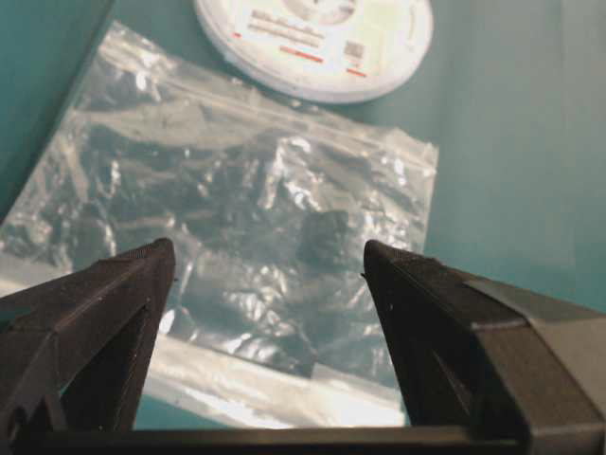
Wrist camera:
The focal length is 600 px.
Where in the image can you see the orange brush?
orange brush not visible
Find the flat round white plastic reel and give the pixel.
x=317, y=39
